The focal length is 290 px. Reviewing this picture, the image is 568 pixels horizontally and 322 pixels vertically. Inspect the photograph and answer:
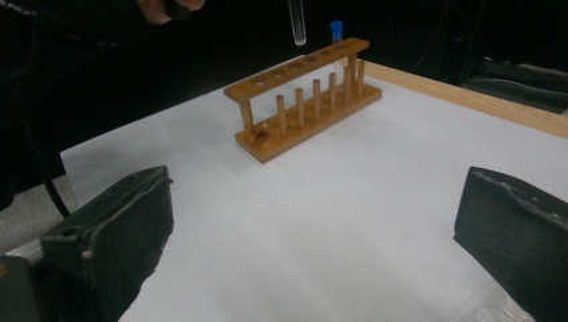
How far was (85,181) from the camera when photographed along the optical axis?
38.4 centimetres

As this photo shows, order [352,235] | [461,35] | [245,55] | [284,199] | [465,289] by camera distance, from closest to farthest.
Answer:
[465,289] → [352,235] → [284,199] → [245,55] → [461,35]

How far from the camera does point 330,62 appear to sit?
0.41 metres

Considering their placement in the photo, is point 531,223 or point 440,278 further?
point 440,278

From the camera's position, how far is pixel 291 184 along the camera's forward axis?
34.1 centimetres

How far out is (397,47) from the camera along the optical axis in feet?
4.93

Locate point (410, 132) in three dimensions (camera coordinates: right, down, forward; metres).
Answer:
(0.173, -0.039, 0.396)

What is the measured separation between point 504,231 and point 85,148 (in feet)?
1.73

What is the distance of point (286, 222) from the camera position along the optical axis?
29.9 cm

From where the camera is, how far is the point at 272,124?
0.42 metres

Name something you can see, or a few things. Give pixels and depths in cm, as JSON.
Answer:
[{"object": "blue cap", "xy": [336, 30], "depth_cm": 41.1}]

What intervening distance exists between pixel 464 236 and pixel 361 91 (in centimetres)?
38.9

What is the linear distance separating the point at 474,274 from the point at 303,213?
0.514 ft

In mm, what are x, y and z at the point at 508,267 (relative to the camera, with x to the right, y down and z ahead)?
(57, 27, 74)

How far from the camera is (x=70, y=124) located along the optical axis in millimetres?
908

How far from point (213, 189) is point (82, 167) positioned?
0.703 ft

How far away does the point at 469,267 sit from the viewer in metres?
0.24

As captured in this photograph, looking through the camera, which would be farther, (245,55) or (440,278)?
(245,55)
